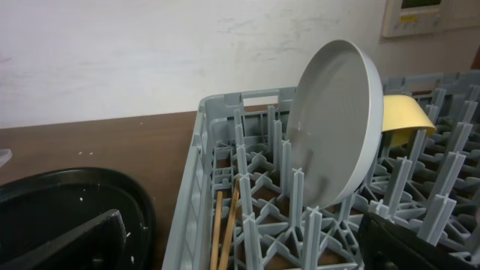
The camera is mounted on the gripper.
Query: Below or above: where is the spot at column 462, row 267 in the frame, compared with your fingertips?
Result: The spot at column 462, row 267 appears below the fingertips in the frame.
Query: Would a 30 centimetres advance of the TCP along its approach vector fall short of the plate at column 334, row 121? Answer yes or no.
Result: No
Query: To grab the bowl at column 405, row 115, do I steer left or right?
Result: Right, no doubt.
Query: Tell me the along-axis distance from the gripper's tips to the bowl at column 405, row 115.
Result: Approximately 19.0 centimetres.
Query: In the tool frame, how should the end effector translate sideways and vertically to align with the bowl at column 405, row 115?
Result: The sideways and vertical offset from the gripper's axis to the bowl at column 405, row 115 is 19.0 centimetres to the right and 2.4 centimetres down.
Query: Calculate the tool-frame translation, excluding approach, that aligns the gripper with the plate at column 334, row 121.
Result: It's 10.9 centimetres to the right and 3.0 centimetres down.
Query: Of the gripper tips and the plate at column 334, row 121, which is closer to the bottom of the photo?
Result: The gripper tips are closer to the bottom edge than the plate at column 334, row 121.
